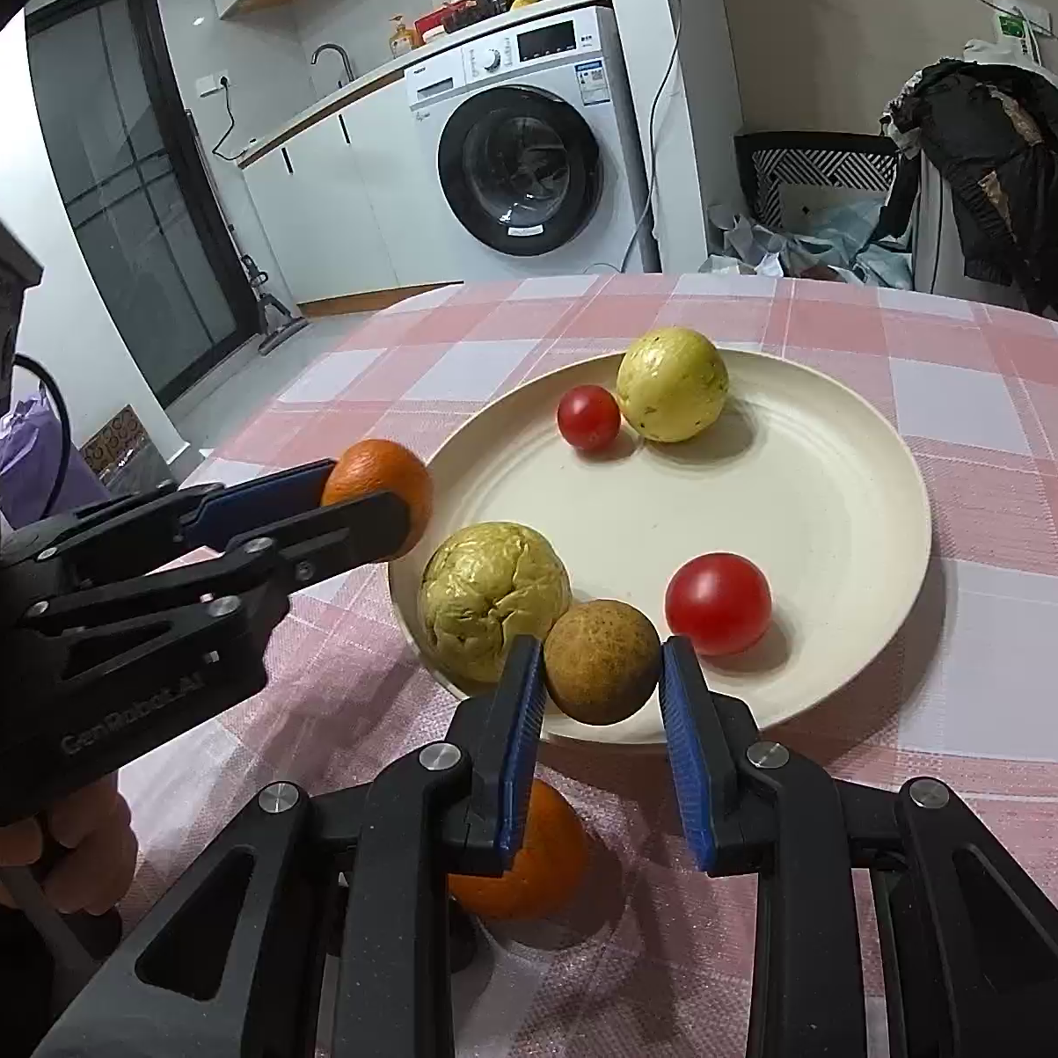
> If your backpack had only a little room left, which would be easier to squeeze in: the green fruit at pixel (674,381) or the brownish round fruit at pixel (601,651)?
the brownish round fruit
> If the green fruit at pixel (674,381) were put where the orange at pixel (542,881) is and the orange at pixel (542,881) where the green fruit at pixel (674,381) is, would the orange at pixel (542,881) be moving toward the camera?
no
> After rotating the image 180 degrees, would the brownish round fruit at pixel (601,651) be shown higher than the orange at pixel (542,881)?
no
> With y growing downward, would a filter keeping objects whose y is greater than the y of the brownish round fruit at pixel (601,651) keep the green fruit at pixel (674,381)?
no
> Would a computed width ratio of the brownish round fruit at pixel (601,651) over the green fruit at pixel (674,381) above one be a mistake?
yes
